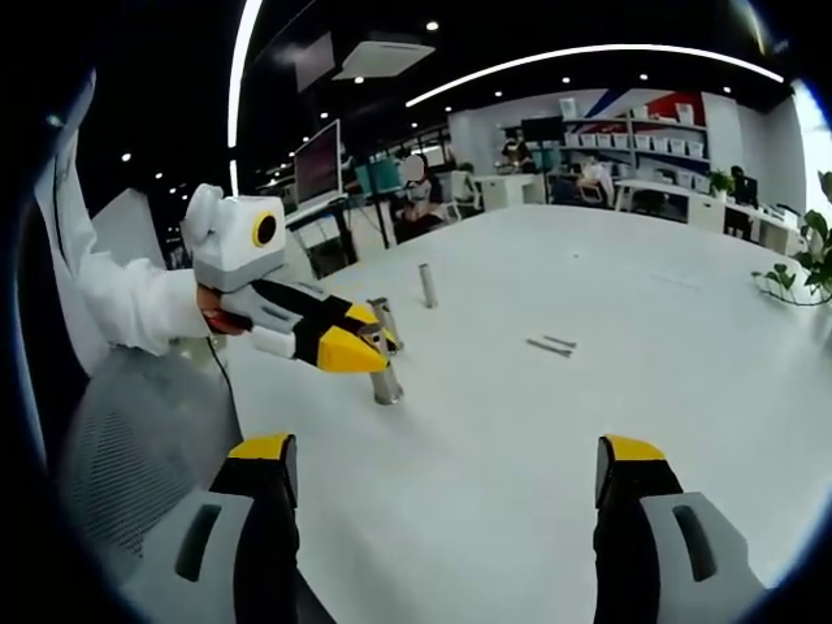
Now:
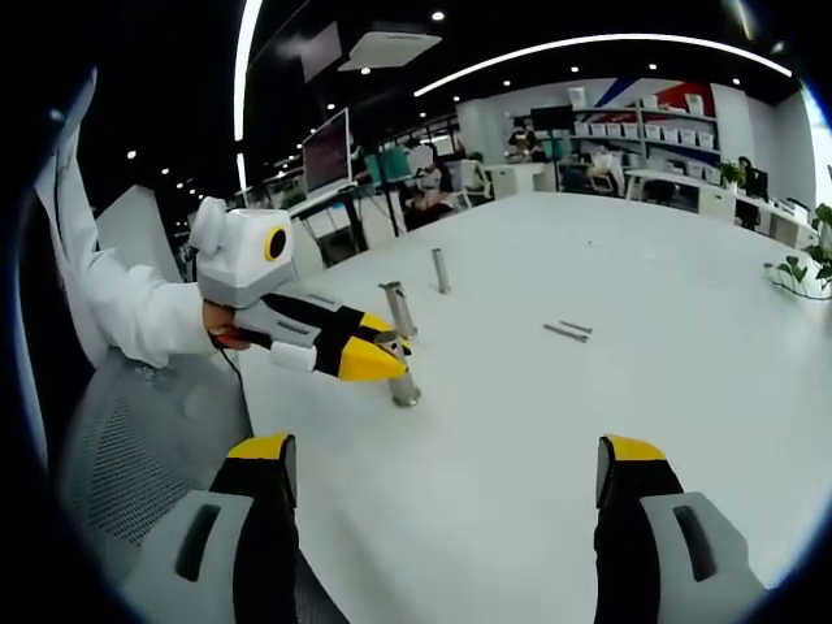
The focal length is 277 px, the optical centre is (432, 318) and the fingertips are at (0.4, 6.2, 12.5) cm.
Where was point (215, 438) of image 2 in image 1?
[205, 445]
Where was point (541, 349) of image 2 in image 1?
[526, 360]
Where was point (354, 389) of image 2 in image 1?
[338, 387]
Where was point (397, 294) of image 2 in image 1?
[383, 310]
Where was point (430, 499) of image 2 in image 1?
[417, 498]
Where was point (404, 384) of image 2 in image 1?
[387, 380]
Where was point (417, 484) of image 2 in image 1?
[404, 482]
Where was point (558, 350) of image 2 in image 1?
[543, 362]
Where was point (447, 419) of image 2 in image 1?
[434, 423]
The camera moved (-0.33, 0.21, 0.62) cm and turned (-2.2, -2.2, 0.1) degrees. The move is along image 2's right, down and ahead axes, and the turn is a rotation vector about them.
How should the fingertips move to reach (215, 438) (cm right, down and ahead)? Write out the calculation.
Same point in image 1: (205, 445)
Lens distortion: too large to triangulate
Depth ≈ 18.7 cm
Right of the camera ≈ -21.2 cm
Down from the camera ≈ 11.8 cm
Offset = (right, down, depth) - fingertips = (-21.2, 11.8, 18.7) - (0.4, 6.2, 12.5) = (-21.6, 5.6, 6.2) cm
Between the fingers? no
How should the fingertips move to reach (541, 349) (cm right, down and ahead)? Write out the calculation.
Same point in image 1: (526, 360)
Lens distortion: small
Without the rotation = (526, 360) rotated by (2.2, 2.2, -0.1) degrees = (538, 350)
Parallax in x = 538 - 541 = -3 px, too small to triangulate
Depth ≈ 25.1 cm
Right of the camera ≈ 10.5 cm
Down from the camera ≈ 3.0 cm
Offset = (right, down, depth) - fingertips = (10.5, 3.0, 25.1) - (0.4, 6.2, 12.5) = (10.1, -3.2, 12.6) cm
Between the fingers? no
